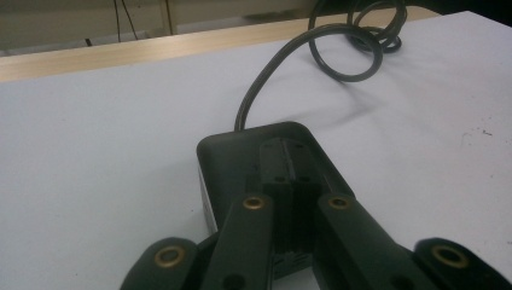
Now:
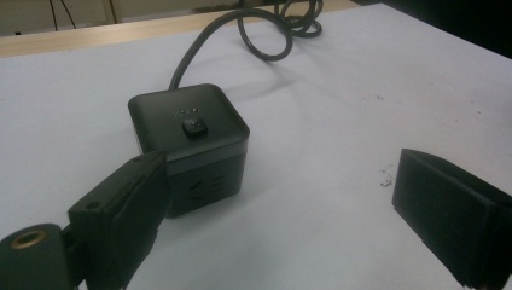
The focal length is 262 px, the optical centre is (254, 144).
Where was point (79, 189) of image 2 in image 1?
[131, 237]
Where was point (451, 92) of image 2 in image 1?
out of view
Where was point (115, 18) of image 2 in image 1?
[170, 25]
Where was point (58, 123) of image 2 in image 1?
[114, 150]
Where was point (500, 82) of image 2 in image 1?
out of view
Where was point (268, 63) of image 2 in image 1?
[342, 83]
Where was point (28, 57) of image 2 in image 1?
[91, 72]
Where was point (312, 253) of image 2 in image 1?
out of view
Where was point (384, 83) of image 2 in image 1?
[490, 114]
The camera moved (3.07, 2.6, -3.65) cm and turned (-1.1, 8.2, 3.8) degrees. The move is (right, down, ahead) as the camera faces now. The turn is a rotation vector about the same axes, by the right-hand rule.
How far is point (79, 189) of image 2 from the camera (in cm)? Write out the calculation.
Same point in image 1: (131, 237)
Lens distortion: small
Without the rotation = (131, 237) rotated by (1.1, -8.2, -3.8) degrees = (90, 248)
Parallax in y = 248 − 189 = 59 px
Pixels from centre = 248 − 144 = 104 px
Depth = (focal length × move down − pixels from centre × move ahead) ÷ parallax = (262 × 2.6 − 104 × (-3.65)) ÷ 59 = (681.2 − (-379.6)) ÷ 59 = 1060.8 ÷ 59 = 18.0 cm
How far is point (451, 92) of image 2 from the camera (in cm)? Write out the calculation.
Same point in image 1: out of view, so can't triangulate
Depth by eye ≈ 33.6 cm
